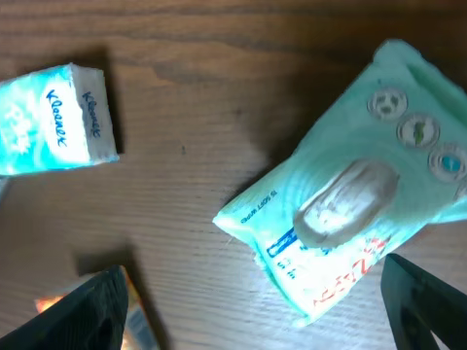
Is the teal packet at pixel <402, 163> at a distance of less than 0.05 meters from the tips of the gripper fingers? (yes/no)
No.
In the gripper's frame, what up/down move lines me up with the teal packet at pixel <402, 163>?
Up by 0.026 meters.
